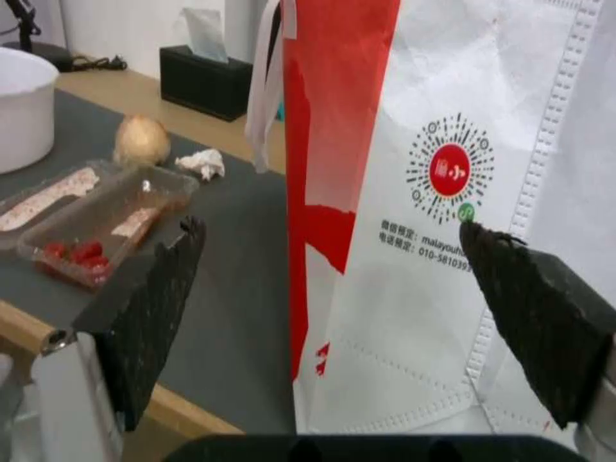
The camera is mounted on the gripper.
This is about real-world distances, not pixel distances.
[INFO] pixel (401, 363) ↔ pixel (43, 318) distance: 0.338 m
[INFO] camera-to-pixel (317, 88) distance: 0.205 m
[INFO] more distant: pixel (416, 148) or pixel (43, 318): pixel (43, 318)
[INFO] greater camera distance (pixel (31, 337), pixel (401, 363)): pixel (31, 337)
